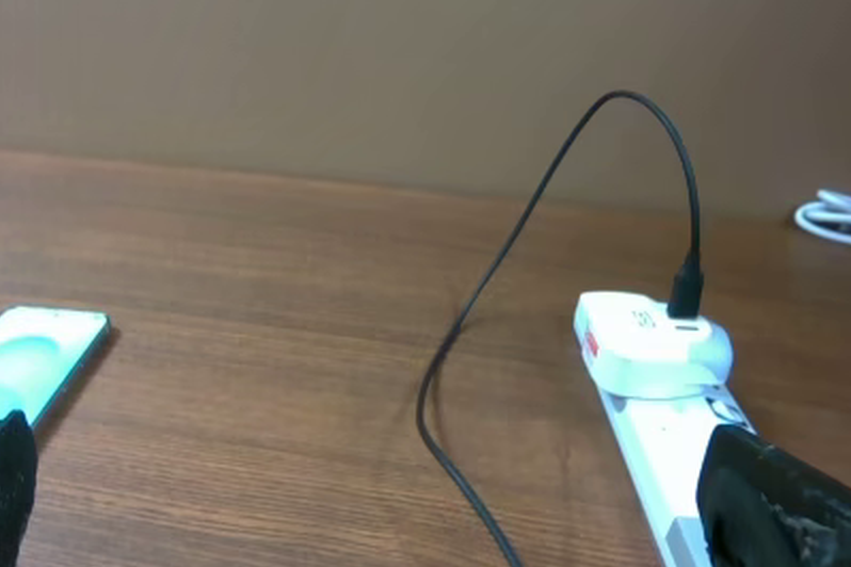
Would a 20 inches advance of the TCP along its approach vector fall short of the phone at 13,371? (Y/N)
N
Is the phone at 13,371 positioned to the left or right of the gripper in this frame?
left
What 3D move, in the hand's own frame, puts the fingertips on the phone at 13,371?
left: 7.7 inches; down: 6.6 inches; forward: 9.0 inches
